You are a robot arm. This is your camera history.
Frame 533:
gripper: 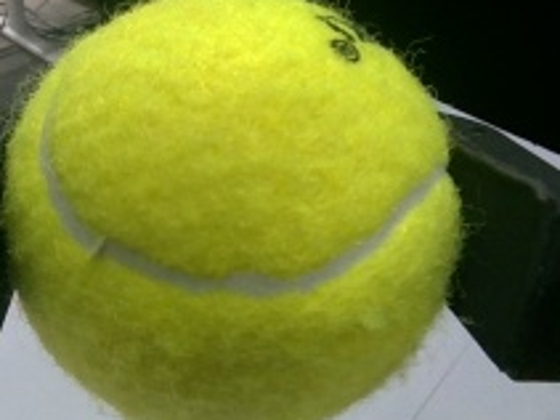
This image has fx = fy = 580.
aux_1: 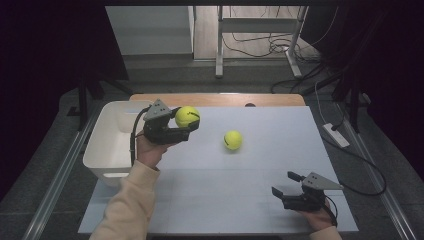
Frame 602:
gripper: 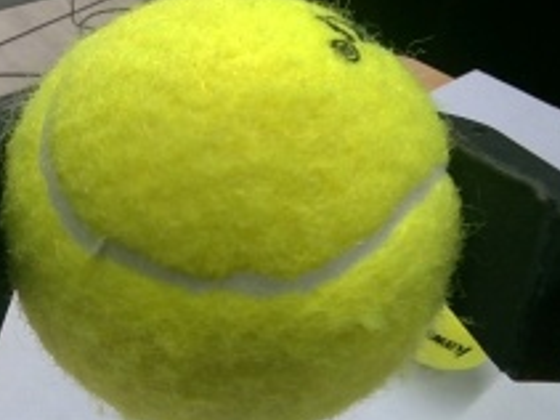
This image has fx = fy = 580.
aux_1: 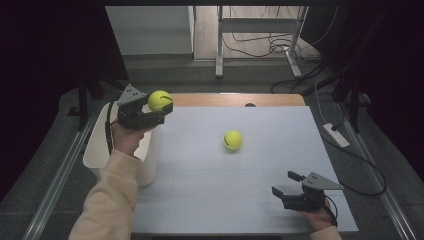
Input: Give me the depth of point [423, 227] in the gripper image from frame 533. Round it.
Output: 9 centimeters
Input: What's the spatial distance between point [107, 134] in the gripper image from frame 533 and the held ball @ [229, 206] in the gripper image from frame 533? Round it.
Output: 2 centimeters
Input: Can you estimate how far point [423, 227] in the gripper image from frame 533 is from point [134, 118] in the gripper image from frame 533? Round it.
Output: 4 centimeters
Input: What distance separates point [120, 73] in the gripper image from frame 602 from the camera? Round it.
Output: 8 centimeters
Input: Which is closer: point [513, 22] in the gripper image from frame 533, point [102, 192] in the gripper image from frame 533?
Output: point [102, 192] in the gripper image from frame 533
